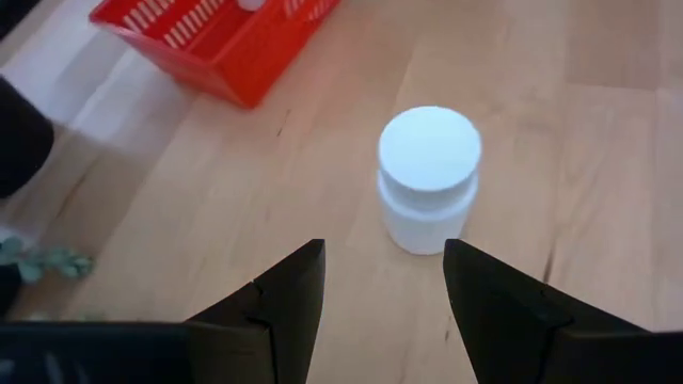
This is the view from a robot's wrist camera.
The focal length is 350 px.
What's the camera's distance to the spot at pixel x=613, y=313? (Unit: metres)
0.161 metres
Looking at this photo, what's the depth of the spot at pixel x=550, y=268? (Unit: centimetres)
17.3 centimetres
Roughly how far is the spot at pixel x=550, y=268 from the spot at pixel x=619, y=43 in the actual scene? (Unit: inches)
6.6 inches
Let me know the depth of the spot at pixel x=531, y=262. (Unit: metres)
0.175 metres
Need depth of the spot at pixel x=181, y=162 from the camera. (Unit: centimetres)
23.4 centimetres
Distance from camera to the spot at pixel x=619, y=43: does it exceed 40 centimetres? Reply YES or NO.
NO
